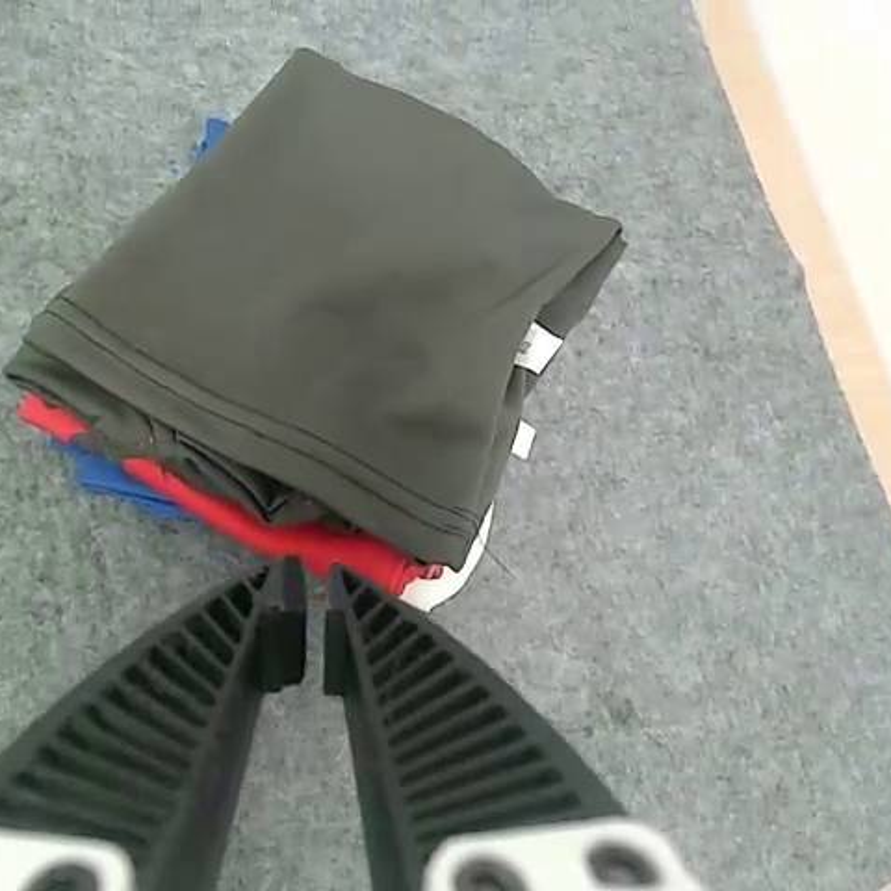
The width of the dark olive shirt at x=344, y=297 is 142 mm.
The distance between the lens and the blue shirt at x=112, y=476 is 296 mm.
